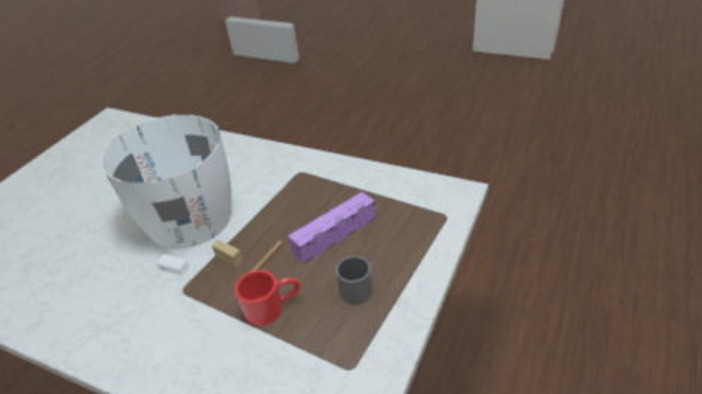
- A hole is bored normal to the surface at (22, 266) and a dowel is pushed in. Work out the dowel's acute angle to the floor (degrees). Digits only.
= 90
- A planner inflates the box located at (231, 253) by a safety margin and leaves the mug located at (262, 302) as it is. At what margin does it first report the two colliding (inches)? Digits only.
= 4
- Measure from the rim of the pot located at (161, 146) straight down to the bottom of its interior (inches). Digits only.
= 7
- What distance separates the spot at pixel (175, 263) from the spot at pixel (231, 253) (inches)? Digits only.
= 4
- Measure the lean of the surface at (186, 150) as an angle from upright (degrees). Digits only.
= 5
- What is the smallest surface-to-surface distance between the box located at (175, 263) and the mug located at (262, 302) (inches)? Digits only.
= 6
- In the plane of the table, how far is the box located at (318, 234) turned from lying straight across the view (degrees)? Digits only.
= 39
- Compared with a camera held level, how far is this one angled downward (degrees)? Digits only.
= 40
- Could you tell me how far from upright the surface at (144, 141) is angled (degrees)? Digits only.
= 2
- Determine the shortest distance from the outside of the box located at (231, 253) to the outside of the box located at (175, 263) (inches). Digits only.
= 2
